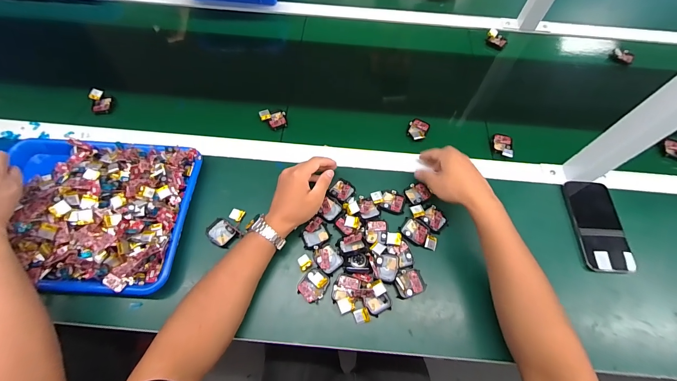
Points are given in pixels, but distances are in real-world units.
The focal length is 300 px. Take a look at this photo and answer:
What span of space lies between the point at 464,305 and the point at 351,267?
0.583ft

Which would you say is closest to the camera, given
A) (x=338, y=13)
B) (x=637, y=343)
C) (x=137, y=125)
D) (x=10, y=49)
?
(x=637, y=343)

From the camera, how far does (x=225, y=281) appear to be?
0.405 metres

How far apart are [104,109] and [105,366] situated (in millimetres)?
496

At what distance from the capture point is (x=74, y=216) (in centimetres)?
43.9

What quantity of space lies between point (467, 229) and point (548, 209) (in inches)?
7.40

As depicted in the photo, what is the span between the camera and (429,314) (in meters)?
0.443

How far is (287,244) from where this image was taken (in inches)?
18.96

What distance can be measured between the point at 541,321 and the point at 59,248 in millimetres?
648

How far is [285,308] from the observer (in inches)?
17.68

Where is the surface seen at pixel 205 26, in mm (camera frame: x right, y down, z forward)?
(-473, -580, 1073)

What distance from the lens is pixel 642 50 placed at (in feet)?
2.626

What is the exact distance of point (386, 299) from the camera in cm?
44.7

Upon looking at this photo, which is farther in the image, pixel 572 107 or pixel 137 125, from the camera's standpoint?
pixel 572 107

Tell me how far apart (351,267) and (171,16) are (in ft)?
3.585

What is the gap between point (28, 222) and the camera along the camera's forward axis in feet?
1.356

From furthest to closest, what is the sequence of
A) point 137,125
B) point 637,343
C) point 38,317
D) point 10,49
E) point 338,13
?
point 10,49, point 338,13, point 137,125, point 637,343, point 38,317

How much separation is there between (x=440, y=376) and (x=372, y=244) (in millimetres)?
800

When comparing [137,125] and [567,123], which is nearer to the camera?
[137,125]

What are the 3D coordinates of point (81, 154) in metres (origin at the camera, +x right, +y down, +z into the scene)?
(-0.422, -0.059, 0.497)

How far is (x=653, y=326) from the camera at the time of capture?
0.433 meters

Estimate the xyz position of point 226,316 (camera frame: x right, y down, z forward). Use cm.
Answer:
(-14.8, 16.6, 39.9)

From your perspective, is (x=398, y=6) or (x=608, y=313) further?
(x=398, y=6)
